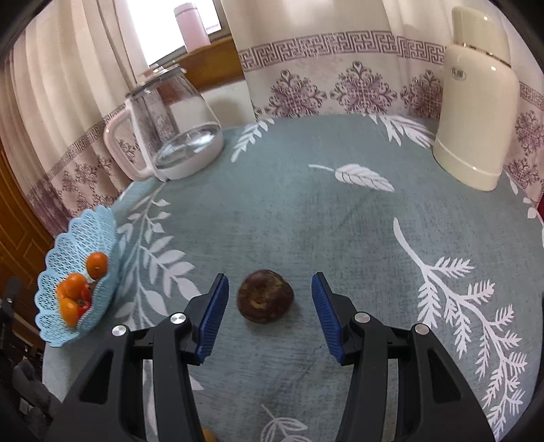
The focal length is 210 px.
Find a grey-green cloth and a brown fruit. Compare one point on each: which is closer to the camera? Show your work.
Grey-green cloth: at (306, 210), depth ≈ 21.4 cm
Brown fruit: at (265, 298), depth ≈ 14.2 cm
Compare the depths: 14.2 < 21.4
Closer to the camera: brown fruit
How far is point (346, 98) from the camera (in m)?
0.379
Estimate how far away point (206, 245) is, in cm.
21.5
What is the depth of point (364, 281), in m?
0.150
